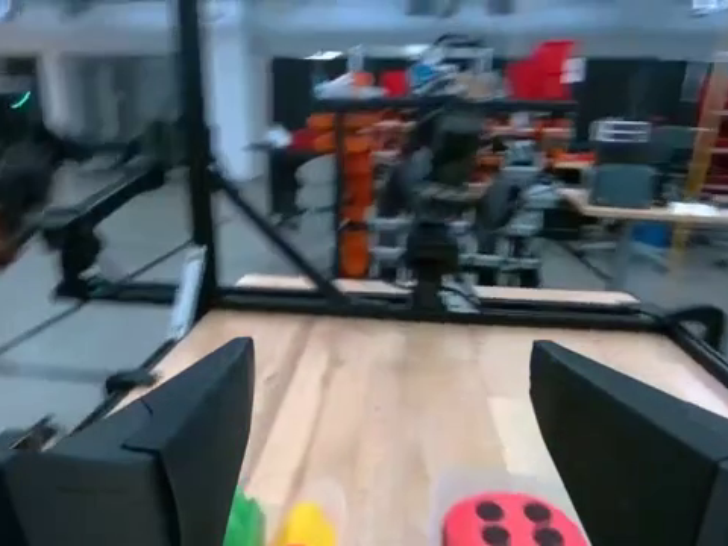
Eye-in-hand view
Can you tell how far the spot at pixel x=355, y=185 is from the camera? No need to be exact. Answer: 275 cm
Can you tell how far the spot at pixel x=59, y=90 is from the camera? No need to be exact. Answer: 464 cm
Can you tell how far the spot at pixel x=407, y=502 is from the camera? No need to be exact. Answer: 42 cm
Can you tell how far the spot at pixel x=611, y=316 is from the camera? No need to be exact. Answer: 77 cm
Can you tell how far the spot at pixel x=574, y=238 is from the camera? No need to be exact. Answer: 413 cm
